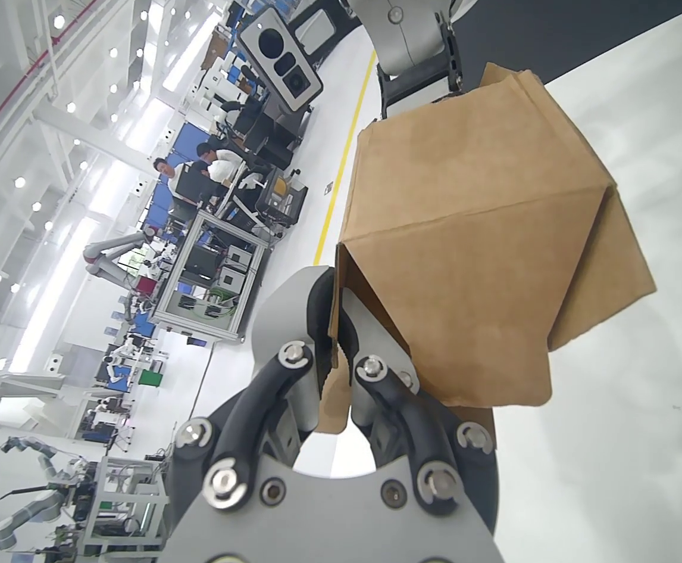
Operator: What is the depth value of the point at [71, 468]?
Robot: 279.9cm.
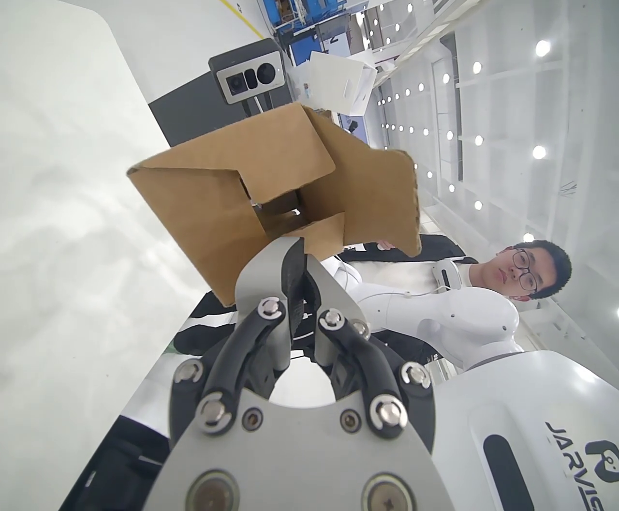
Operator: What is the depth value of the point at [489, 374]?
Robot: 25.2cm.
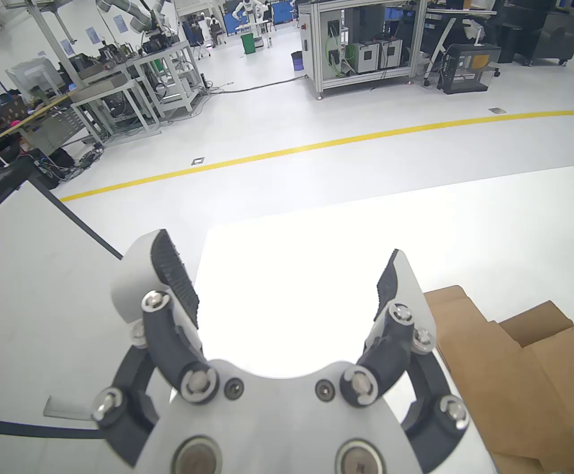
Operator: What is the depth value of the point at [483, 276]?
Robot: 30.5cm.
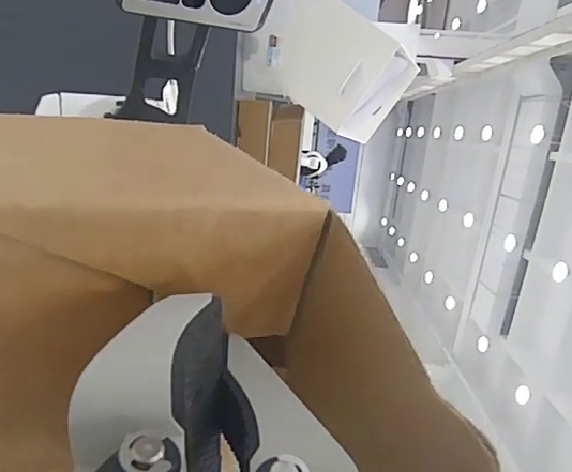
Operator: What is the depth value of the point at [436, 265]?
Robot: 743.3cm.
